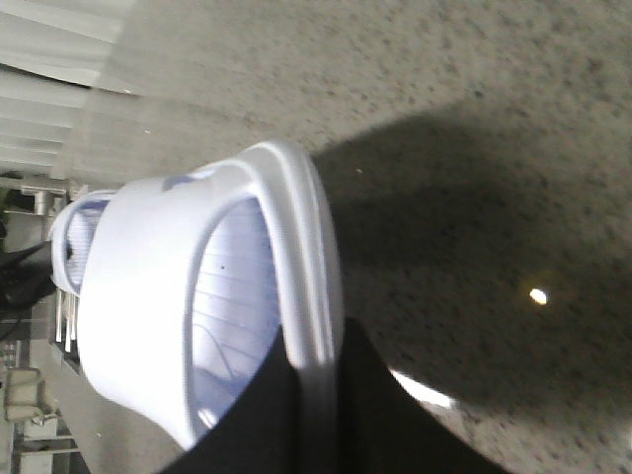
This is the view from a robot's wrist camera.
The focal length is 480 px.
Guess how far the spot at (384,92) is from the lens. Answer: 0.209 m
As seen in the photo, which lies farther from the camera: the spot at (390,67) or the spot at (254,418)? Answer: the spot at (390,67)
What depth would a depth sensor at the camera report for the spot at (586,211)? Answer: 0.134 m
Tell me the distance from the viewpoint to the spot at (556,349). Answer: 0.138 m
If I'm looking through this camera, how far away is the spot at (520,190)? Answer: 0.151 m
